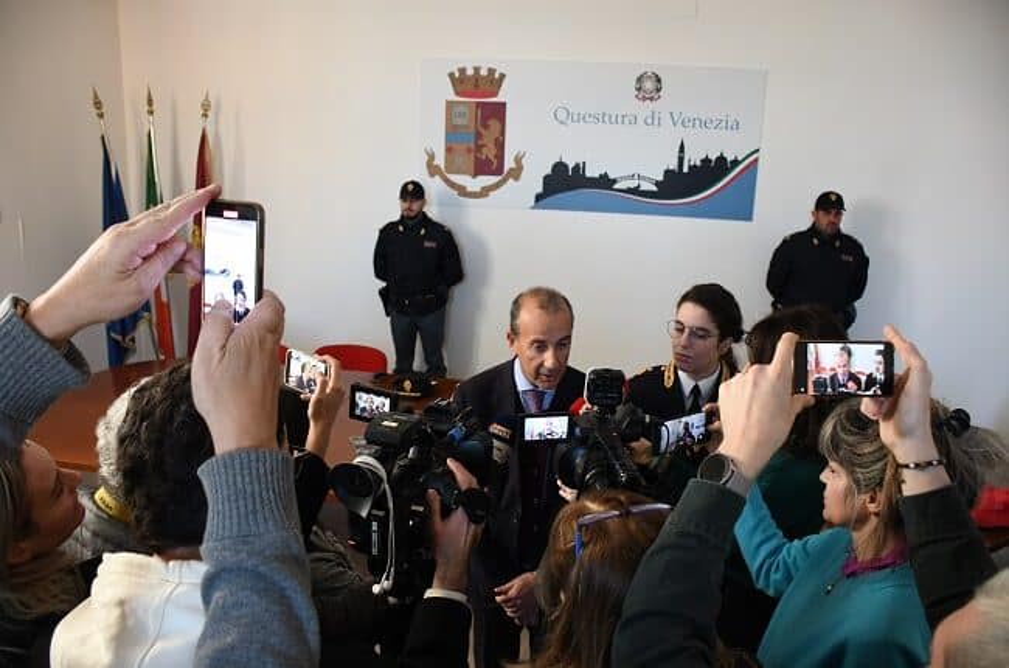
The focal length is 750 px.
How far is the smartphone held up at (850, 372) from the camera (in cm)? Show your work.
Edge pixels: (793, 371), (895, 371)
Real size across the line of sight ≈ 13.3 cm
Size in pixels = 895 - 793 = 102 px
Depth = focal length × real size / size in pixels = 750 × 13.3 / 102 = 97.8 cm
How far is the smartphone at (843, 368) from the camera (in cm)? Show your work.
Edge pixels: (793, 371), (895, 371)
Real size across the line of sight ≈ 13.3 cm
Size in pixels = 895 - 793 = 102 px
Depth = focal length × real size / size in pixels = 750 × 13.3 / 102 = 97.8 cm
